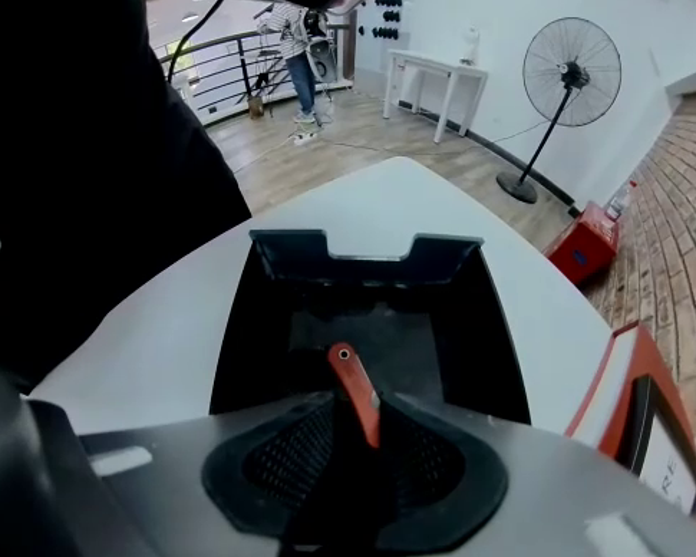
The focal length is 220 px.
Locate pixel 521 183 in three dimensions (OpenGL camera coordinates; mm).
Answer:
(1591, 907, -1568)

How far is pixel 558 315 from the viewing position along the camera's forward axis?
13.6 cm

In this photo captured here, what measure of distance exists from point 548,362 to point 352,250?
178 millimetres

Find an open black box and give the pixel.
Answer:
(368, 312)

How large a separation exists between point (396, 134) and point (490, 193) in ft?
3.71

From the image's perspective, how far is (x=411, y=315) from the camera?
14.5cm

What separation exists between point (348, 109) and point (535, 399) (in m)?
3.17

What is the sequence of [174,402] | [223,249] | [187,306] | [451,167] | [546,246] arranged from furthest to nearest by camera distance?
[451,167], [546,246], [223,249], [187,306], [174,402]

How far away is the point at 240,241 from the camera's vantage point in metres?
0.18

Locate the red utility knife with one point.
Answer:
(356, 392)

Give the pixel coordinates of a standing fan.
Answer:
(570,71)

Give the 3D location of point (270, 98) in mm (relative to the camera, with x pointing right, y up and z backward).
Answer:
(-1105, 2519, -2458)

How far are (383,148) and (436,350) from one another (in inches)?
82.30

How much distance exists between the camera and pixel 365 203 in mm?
201

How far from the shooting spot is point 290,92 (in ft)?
8.41

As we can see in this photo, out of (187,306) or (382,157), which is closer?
(187,306)

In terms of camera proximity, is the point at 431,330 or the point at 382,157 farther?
the point at 382,157

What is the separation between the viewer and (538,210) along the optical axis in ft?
4.80

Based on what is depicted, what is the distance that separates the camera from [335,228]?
183 mm

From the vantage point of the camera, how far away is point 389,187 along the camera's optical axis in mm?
215
